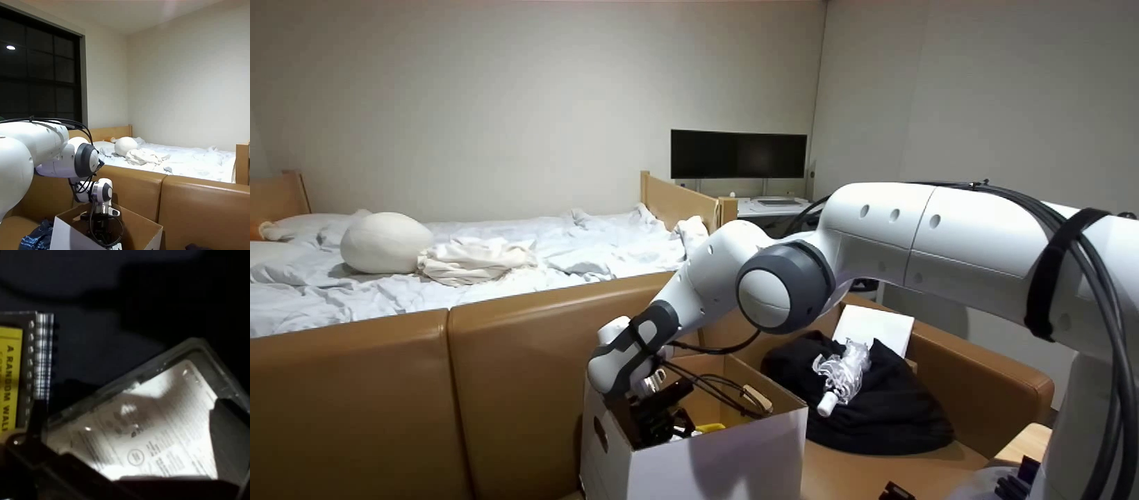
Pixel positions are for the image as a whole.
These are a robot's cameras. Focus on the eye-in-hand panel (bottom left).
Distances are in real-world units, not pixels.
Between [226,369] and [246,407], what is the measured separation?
0.025 metres

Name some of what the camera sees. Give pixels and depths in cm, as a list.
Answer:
- plastic package (160, 413): 19.8 cm

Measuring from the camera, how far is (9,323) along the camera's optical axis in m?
0.203

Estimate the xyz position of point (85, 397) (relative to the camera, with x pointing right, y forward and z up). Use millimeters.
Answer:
(-27, 204, -15)

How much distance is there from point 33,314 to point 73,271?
0.045m

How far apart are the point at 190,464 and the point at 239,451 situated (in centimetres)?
5.3

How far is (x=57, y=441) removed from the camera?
198mm

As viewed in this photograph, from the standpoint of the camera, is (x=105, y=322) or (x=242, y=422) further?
(x=105, y=322)

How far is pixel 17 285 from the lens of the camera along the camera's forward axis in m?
0.220

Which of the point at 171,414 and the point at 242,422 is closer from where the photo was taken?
the point at 242,422

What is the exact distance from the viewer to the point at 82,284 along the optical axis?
0.218 metres

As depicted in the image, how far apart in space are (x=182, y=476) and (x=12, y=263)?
0.629 feet

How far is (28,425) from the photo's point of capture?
12.4 centimetres

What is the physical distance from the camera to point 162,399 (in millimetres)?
200

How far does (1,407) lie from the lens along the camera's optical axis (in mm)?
188

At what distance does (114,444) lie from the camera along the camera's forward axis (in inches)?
7.78

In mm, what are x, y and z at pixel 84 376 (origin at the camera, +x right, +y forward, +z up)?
(-28, 207, -1)

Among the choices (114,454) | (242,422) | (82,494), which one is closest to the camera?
(82,494)
